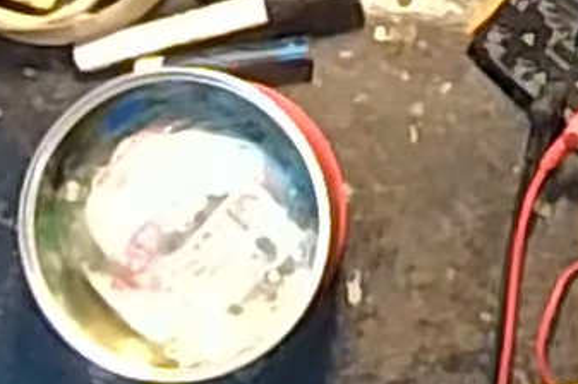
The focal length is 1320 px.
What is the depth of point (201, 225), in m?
0.55
